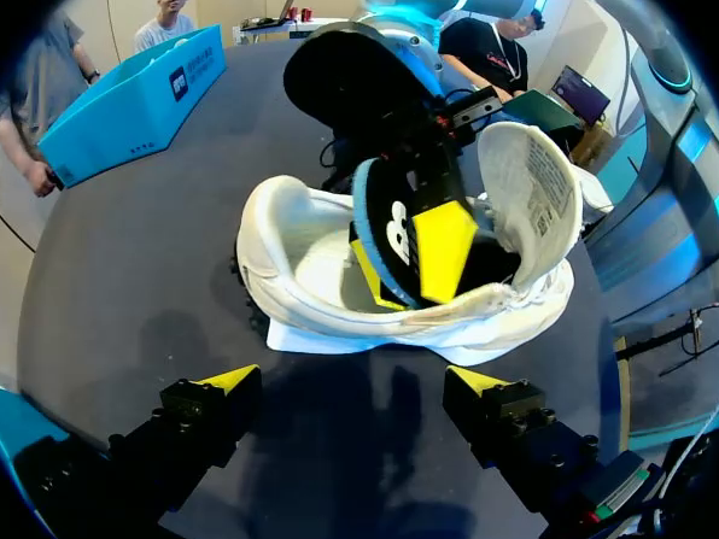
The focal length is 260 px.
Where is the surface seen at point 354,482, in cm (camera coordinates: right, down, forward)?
(-0.3, 16.2, 14.3)

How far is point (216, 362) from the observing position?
171 mm

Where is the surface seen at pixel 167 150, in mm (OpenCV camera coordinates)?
(-288, -182, 271)

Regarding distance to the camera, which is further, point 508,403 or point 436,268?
point 436,268

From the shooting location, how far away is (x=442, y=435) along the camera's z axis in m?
0.167

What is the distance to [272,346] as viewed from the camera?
17.7 cm

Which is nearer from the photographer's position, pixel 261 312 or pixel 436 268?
pixel 436 268

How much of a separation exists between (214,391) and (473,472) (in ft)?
0.711

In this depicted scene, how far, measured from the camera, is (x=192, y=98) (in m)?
0.312

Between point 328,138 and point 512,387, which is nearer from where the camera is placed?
point 512,387

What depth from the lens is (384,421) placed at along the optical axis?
6.67 inches

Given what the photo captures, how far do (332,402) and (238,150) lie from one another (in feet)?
1.006

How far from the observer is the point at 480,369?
0.195 m

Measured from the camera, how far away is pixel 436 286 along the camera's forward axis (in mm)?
104

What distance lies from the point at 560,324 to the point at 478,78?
120.4 cm

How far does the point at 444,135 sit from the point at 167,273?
0.839ft

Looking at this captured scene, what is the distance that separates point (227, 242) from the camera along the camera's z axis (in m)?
0.218
